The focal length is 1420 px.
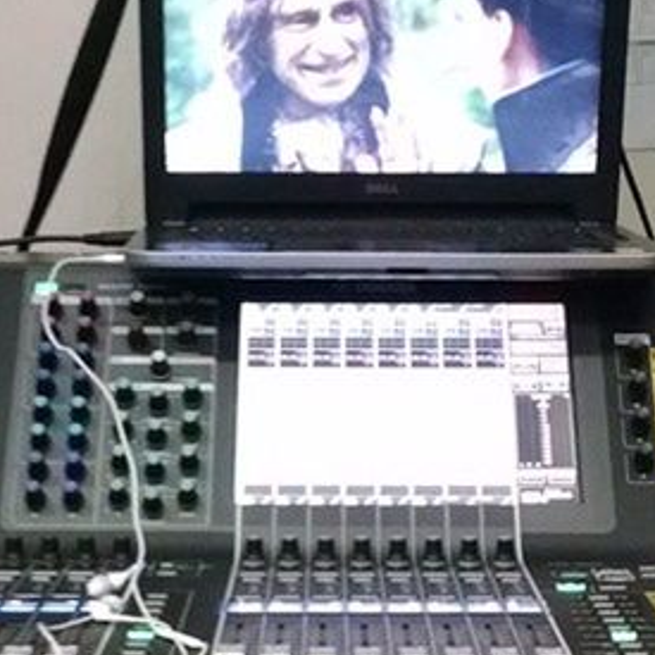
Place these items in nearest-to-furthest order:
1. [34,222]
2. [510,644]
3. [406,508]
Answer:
[510,644], [406,508], [34,222]

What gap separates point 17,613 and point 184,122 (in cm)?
39

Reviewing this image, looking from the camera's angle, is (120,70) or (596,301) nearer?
(596,301)

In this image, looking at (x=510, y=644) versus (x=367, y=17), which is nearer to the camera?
(x=510, y=644)

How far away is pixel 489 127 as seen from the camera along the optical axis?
1026 mm

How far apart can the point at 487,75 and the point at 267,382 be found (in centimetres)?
28

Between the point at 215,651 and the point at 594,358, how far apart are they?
363 mm

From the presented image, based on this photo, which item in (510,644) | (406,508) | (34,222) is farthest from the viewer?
(34,222)

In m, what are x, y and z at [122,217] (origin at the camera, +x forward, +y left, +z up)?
(1.62, 0.23, 0.13)

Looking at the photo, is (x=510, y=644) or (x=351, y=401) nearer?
(x=510, y=644)

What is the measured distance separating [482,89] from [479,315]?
171mm

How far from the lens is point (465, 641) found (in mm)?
754

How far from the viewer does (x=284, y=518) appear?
911mm

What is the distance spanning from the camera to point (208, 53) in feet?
3.30

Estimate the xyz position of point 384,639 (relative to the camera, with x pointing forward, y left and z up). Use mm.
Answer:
(755, -30, -165)

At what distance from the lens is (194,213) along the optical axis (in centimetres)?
103

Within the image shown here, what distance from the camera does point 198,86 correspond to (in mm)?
1012

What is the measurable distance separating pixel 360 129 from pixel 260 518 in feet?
0.97

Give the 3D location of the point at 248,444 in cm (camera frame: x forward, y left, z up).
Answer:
(93, 5, -8)

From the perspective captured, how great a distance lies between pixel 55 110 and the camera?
156cm

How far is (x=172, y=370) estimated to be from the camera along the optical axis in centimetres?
95

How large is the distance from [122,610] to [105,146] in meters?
0.89

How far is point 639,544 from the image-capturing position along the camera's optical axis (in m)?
0.90
